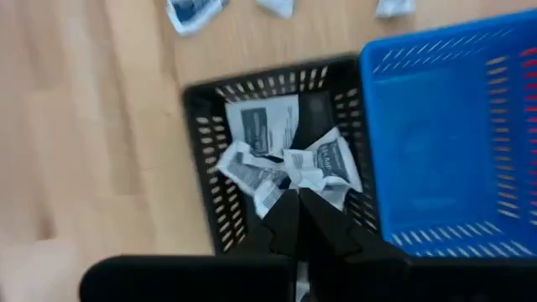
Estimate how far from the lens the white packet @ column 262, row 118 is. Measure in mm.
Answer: 207 millimetres
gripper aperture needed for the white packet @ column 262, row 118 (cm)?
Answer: 5.2 centimetres
